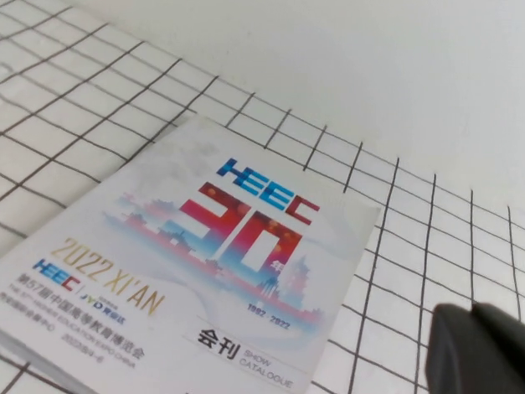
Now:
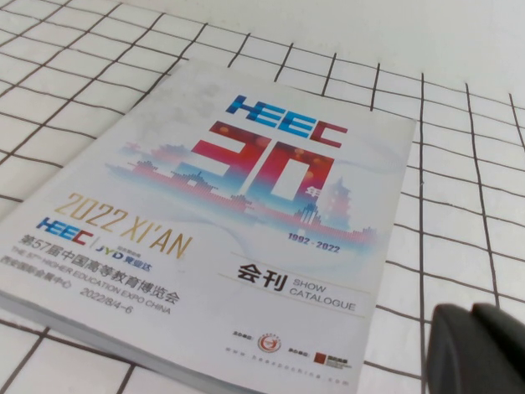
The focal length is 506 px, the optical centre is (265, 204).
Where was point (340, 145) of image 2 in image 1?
[310, 222]
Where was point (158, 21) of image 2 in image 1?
[174, 66]
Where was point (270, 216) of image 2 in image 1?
[236, 285]
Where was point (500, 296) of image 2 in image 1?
[418, 386]
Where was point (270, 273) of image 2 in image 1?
[226, 341]
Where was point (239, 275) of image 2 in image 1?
[199, 339]
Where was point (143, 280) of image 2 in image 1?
[116, 332]
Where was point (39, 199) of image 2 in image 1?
[39, 239]
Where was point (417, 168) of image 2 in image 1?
[373, 252]
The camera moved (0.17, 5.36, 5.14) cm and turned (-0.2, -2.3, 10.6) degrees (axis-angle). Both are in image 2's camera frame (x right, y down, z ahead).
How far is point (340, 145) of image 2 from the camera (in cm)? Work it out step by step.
Match in image 1: (310, 222)
Lens distortion: small
Corrected for the turn = (310, 222) rotated by (0.2, 2.3, -10.6) degrees = (333, 210)
Disparity in y = 210 - 145 = 65 px
Pixels from centre = 210 - 204 = 6 px
Depth = (focal length · move down - pixels from centre · move ahead) / disparity = (506 · 5.36 - 6 · 5.14) / 65 = (2712.16 - 30.84) / 65 = 2681.32 / 65 = 41.3 cm
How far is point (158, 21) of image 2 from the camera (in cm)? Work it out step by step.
Match in image 1: (174, 66)
Lens distortion: small
Corrected for the turn = (174, 66) rotated by (0.2, 2.3, -10.6) degrees = (171, 82)
Disparity in y = 82 - 21 = 61 px
Pixels from centre = 82 - 204 = -122 px
Depth = (focal length · move down - pixels from centre · move ahead) / disparity = (506 · 5.36 - (-122) · 5.14) / 61 = (2712.16 - (-627.08)) / 61 = 3339.24 / 61 = 54.7 cm
